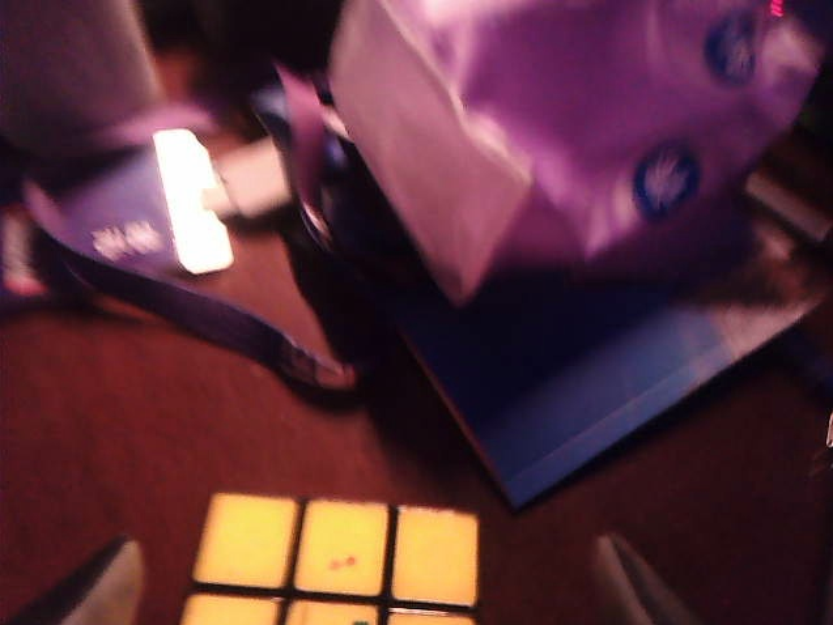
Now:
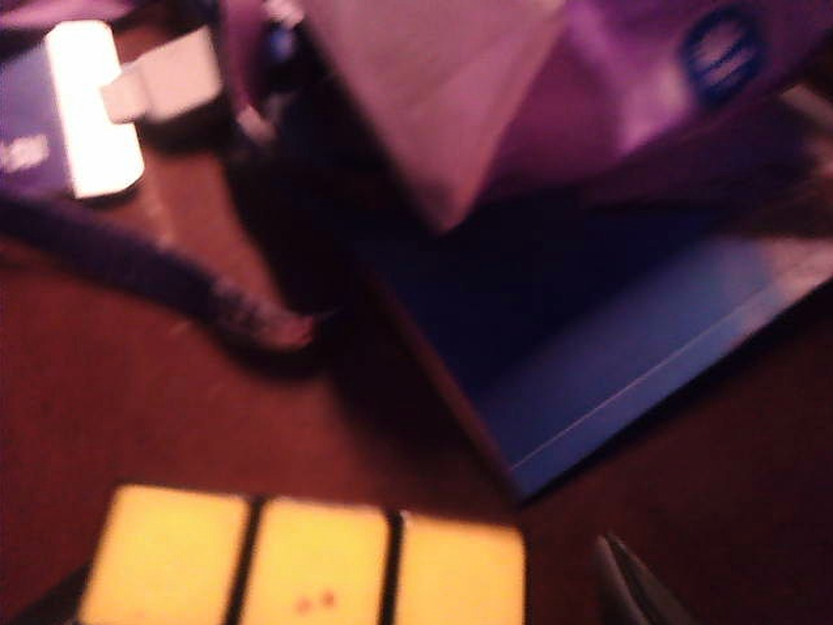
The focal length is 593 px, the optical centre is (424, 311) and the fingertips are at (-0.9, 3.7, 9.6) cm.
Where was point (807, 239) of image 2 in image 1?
[748, 310]
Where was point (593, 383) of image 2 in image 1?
[571, 420]
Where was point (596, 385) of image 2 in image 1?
[575, 421]
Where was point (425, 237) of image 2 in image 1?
[446, 306]
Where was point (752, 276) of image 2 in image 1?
[701, 339]
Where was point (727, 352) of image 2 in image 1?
[681, 397]
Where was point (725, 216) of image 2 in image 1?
[681, 290]
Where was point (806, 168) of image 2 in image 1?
[753, 250]
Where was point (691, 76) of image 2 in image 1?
[639, 197]
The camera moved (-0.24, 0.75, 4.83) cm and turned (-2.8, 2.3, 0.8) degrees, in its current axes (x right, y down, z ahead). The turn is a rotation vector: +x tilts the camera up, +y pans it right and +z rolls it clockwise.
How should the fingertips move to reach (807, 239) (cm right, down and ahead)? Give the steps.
Match in image 1: (748, 310)
Lens distortion: small
With the camera's turn undone = (748, 310) rotated by (2.8, -2.3, -0.8) degrees = (718, 277)
Shift in x = 718 - 807 = -89 px
Pixels from centre = 718 - 424 = 294 px
Depth = (focal length * move right - pixels from centre * move ahead) / shift = (593 * (-0.24) - 294 * 4.83) / (-89) = (-142.32 - 1420.02) / (-89) = -1562.34 / (-89) = 17.6 cm
Right of the camera = (x - centre x) * depth / focal length = (807 - 424) * 17.6 / 593 = 11.4 cm
Down from the camera = (y - centre y) * depth / focal length = (239 - 311) * 17.6 / 593 = -2.1 cm
From the fingertips = (right, down, depth) - fingertips = (11.4, -2.1, 17.6) - (-0.9, 3.7, 9.6) = (12.3, -5.8, 8.0) cm
Would the fingertips close on that exact spot? no
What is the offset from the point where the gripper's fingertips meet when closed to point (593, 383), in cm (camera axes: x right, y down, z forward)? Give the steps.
Match in image 1: (571, 420)
Lens distortion: small
With the camera's turn undone = (571, 420) rotated by (2.8, -2.3, -0.8) degrees = (546, 388)
Shift in x = 546 - 593 = -47 px
Pixels from centre = 546 - 424 = 122 px
Depth = (focal length * move right - pixels from centre * move ahead) / shift = (593 * (-0.24) - 122 * 4.83) / (-47) = (-142.32 - 589.26) / (-47) = -731.58 / (-47) = 15.6 cm
Right of the camera = (x - centre x) * depth / focal length = (593 - 424) * 15.6 / 593 = 4.4 cm
Down from the camera = (y - centre y) * depth / focal length = (383 - 311) * 15.6 / 593 = 1.9 cm
From the fingertips = (right, down, depth) - fingertips = (4.4, 1.9, 15.6) - (-0.9, 3.7, 9.6) = (5.3, -1.8, 6.0) cm
Would the fingertips close on that exact spot? no
